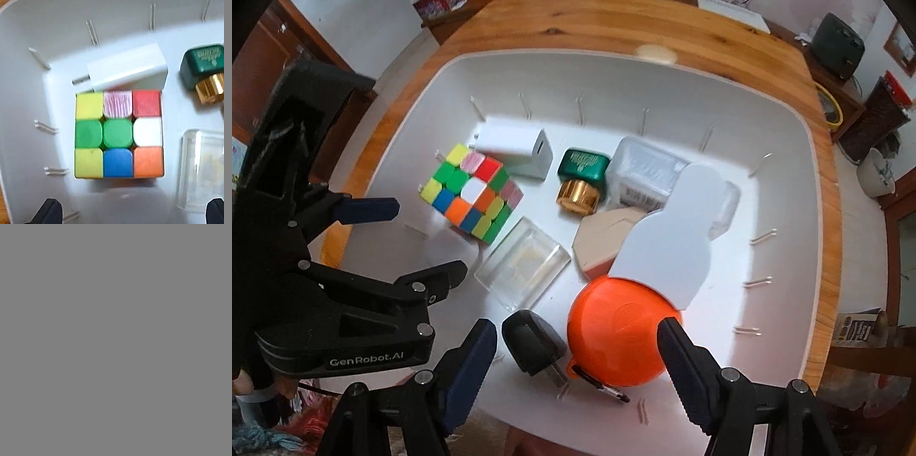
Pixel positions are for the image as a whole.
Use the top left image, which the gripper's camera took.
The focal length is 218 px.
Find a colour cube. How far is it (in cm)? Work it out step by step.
Location: (118, 139)
Opposite edges: (75, 134), (162, 134)
Apparent size = 162 − 75 = 87 px
Physical size ≈ 5.2 cm
Depth = focal length × physical size ÷ apparent size = 218 × 5.2 ÷ 87 = 13.0 cm
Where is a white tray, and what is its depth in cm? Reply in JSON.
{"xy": [14, 56], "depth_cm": 13.9}
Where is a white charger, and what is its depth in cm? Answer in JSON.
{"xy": [127, 68], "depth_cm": 14.3}
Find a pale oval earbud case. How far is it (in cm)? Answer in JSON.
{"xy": [131, 213], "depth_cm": 17.3}
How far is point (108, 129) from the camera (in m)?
0.129
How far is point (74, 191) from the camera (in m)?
0.176
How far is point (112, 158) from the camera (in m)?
0.126
